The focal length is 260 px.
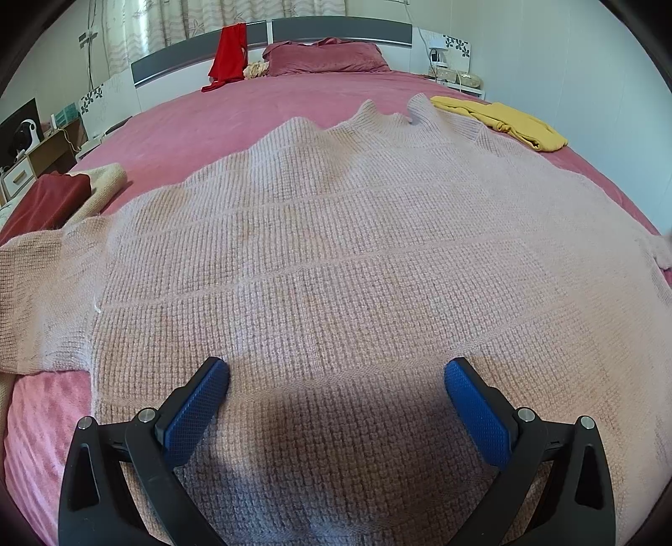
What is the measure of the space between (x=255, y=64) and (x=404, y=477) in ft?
5.613

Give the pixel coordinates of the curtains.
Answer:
[235,16]

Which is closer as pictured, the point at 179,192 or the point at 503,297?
the point at 503,297

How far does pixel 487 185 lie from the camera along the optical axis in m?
0.182

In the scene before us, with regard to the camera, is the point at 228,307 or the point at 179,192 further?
the point at 179,192

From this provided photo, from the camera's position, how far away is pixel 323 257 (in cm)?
12.8

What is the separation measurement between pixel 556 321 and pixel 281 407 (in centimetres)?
14.3

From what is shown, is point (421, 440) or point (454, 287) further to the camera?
point (454, 287)

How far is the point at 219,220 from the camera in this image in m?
0.144

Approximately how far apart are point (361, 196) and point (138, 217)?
0.160 metres

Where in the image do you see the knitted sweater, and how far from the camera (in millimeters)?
(336, 261), 127 millimeters

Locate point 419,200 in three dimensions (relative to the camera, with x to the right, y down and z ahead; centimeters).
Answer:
(5.4, -5.4, 15.9)

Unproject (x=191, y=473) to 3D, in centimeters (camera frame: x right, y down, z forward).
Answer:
(-5.4, 7.1, 6.6)

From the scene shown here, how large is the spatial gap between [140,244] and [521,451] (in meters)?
0.204

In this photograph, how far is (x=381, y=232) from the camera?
0.455 feet

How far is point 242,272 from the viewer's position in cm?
12.4

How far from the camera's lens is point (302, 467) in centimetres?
7.5

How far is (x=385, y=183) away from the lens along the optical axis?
17.1 centimetres

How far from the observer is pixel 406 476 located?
0.073 meters
